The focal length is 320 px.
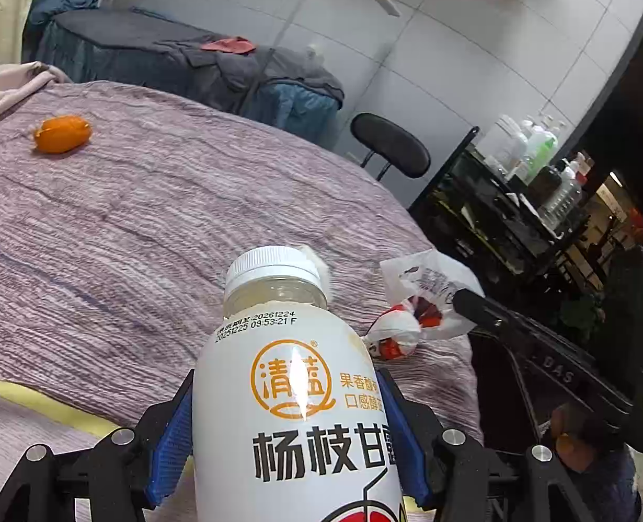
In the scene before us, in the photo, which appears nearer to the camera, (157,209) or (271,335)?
(271,335)

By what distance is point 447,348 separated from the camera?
0.911ft

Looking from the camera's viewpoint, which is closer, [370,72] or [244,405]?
[244,405]

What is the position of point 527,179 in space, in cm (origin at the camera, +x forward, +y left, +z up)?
(70.6, -54.8, 22.7)

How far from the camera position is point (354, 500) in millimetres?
59

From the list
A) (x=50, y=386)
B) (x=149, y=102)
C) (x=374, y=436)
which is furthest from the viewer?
(x=149, y=102)

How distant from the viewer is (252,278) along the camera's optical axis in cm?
11.8

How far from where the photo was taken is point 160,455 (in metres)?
0.064

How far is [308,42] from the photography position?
3.864 ft

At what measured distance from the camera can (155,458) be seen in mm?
62

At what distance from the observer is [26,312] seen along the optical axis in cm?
12.9

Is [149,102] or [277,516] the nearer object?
[277,516]

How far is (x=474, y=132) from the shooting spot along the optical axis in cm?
65.0

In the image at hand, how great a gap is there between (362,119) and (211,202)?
36.79 inches

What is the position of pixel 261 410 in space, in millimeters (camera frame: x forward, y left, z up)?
(76, 15, -38)

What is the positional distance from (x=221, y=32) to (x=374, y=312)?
5.619 feet

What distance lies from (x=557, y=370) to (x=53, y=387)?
0.262m

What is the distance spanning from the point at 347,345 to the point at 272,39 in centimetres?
158.0

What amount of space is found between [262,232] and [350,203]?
4.89 inches

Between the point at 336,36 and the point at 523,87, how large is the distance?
2.514 feet

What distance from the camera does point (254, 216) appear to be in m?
0.294

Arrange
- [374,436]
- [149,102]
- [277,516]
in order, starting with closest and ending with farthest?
[277,516] < [374,436] < [149,102]

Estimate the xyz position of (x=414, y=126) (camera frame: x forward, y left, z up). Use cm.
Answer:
(114.2, -36.9, 52.7)
